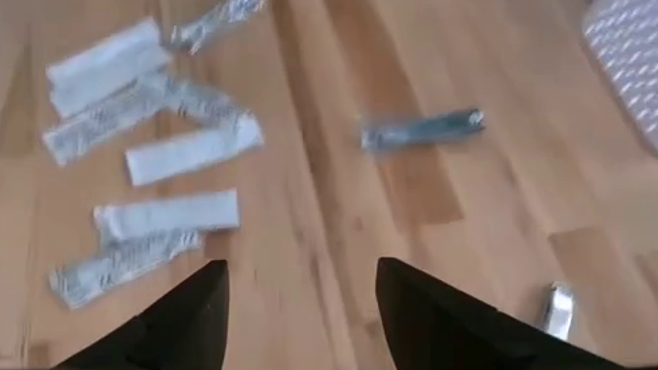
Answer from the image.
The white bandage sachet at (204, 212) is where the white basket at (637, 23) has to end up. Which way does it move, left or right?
Left.

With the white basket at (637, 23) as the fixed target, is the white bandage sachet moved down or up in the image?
Up.

